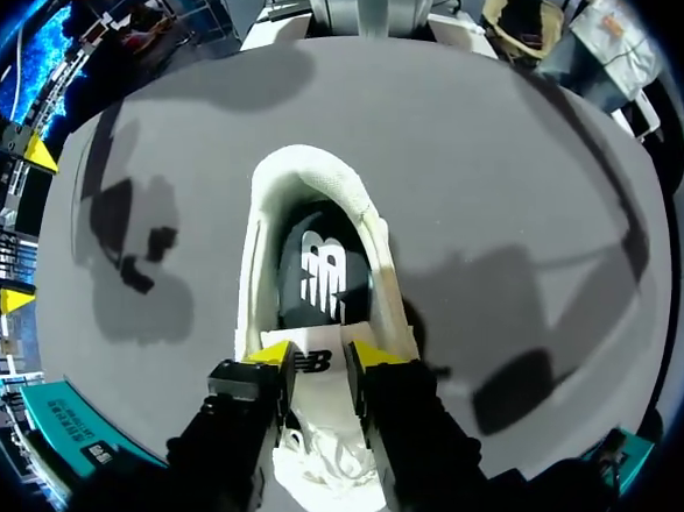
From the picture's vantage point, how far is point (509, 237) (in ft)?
0.632

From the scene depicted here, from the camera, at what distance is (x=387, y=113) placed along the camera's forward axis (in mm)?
218

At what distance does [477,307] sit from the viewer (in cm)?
18.7

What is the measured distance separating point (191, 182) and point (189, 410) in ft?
0.824

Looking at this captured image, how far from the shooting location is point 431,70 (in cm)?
22.4

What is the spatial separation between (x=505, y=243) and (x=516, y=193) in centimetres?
5.7

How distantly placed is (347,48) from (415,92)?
117 millimetres

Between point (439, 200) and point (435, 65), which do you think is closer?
point (439, 200)

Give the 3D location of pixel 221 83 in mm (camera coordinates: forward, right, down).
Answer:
(243, -160, -234)

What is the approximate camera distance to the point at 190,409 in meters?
0.190

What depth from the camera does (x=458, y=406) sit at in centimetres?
17.5

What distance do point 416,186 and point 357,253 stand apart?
9.5 cm

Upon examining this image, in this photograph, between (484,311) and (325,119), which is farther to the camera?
(325,119)

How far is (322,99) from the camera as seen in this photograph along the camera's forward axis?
22.6 cm

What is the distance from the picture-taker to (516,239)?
0.192m

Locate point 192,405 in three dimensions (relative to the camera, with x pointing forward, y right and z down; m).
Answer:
(0.190, -0.156, 0.160)

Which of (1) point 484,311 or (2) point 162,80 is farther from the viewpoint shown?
(2) point 162,80

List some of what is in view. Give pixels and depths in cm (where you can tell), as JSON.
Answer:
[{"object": "white logo", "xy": [318, 264], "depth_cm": 15.6}, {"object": "white shoe tongue", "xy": [314, 368]}]
